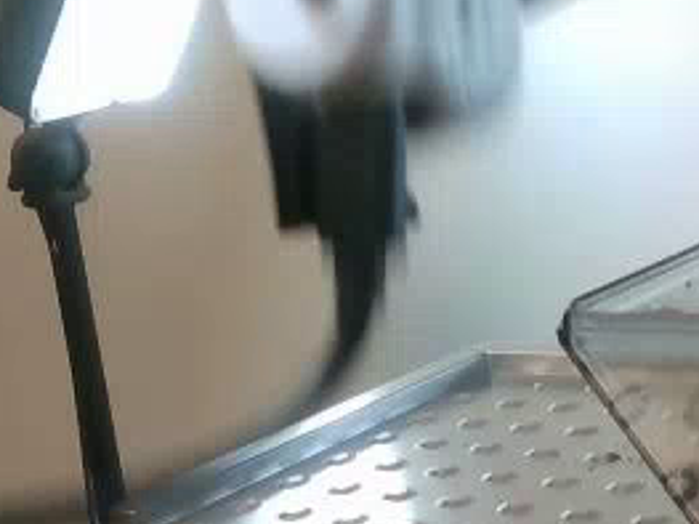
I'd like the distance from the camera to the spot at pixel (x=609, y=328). 273 mm.
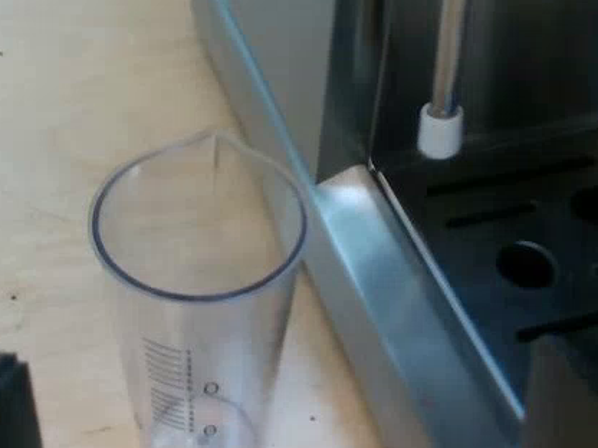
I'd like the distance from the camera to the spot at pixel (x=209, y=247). 232 mm.
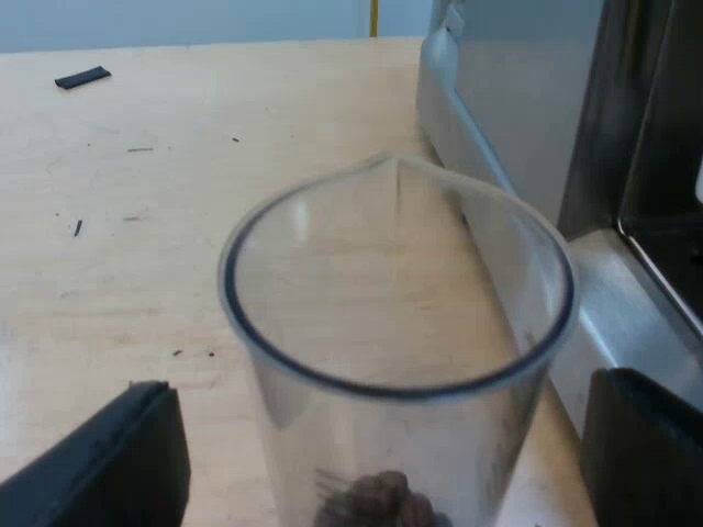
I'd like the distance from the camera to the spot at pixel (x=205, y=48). 458 mm.
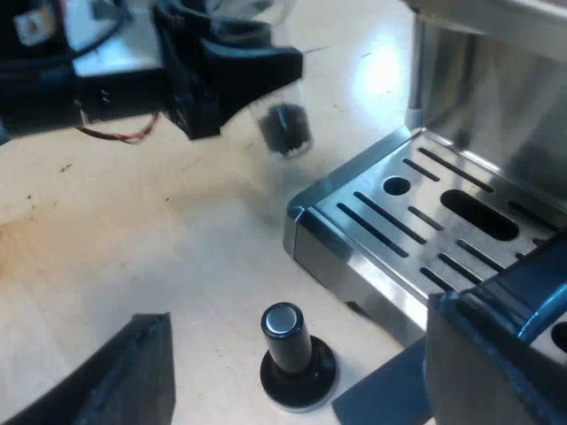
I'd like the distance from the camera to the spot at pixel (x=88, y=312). 422 mm.
